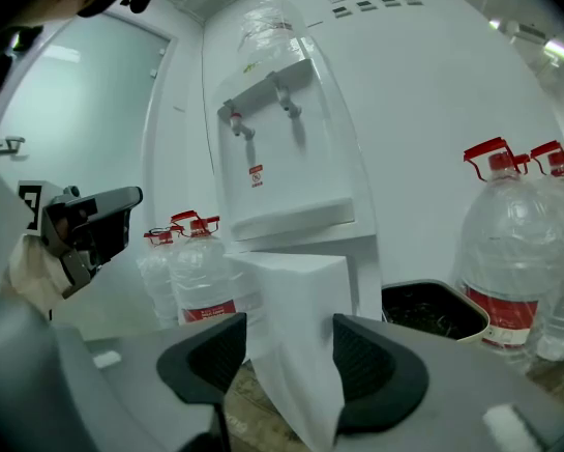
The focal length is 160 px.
Measured from the camera, point 421,136 is 34 centimetres away.
Going straight from point 421,136 to point 302,216 covers 49 centimetres.
Point 298,144 appears at a camera distance of 27 centimetres.
The depth of point 257,185 is 31 centimetres.
